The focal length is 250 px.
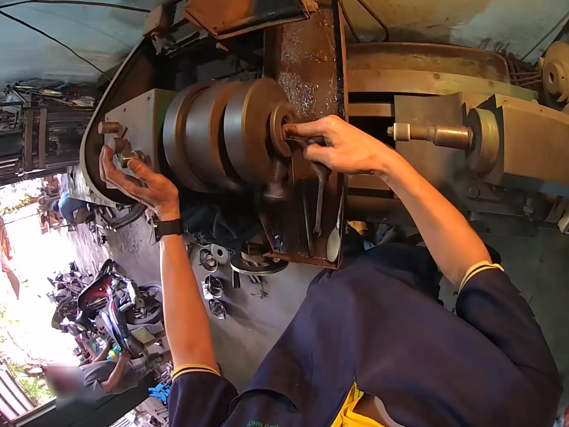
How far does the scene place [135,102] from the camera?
0.342m

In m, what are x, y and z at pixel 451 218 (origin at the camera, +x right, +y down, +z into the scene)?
(0.211, 0.006, 0.260)

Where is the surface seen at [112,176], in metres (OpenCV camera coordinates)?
(-0.243, -0.052, 0.284)

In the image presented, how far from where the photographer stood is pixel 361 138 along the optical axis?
27.8cm

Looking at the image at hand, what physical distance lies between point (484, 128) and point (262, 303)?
1.692 metres

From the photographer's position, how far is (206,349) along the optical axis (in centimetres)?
32.7

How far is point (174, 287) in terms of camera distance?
0.342 metres

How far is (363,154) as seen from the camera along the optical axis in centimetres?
27.4

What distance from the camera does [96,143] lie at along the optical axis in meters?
0.417

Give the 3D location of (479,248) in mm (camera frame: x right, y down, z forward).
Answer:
(260, 46, 250)

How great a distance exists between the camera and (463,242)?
0.252 metres

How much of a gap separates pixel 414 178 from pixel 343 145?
0.100 m

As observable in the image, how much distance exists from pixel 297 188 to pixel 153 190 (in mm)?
304

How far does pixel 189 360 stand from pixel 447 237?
40.0 cm

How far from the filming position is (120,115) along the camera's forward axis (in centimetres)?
36.7

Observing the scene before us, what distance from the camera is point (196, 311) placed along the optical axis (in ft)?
1.125

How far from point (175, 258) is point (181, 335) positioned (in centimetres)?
12.2

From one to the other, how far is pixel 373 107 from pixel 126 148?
1.661 feet
